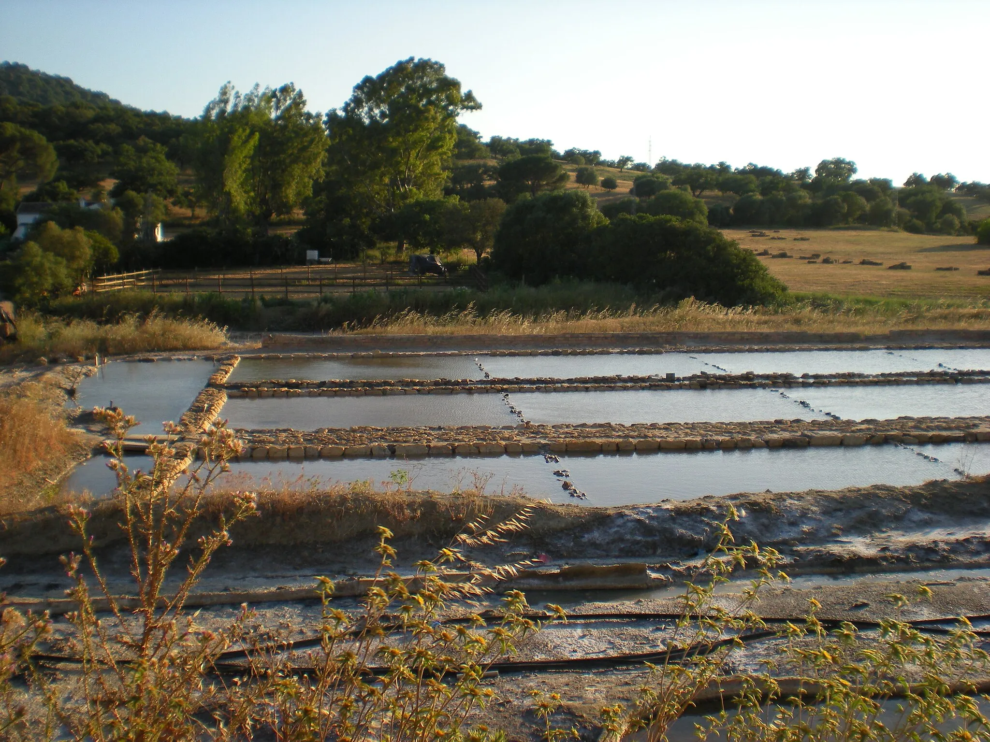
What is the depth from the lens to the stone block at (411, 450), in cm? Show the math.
Edges: (394, 450), (428, 450)
True size parallel to the image plane ≈ 36.7 cm
Size in pixels = 428 - 394 = 34 px
Focal length ≈ 840 px
Distance = focal length × true size / size in pixels = 840 × 36.7 / 34 = 906.7 cm
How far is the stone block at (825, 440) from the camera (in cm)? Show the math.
Edges: (808, 439), (842, 439)
True size parallel to the image plane ≈ 38.5 cm
Size in pixels = 842 - 808 = 34 px
Distance = focal length × true size / size in pixels = 840 × 38.5 / 34 = 951.2 cm
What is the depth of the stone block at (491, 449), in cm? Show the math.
Edges: (473, 444), (503, 445)
True size parallel to the image plane ≈ 33.4 cm
Size in pixels = √((503 - 473)² + (445 - 444)²) = 30 px
Distance = focal length × true size / size in pixels = 840 × 33.4 / 30 = 935.2 cm
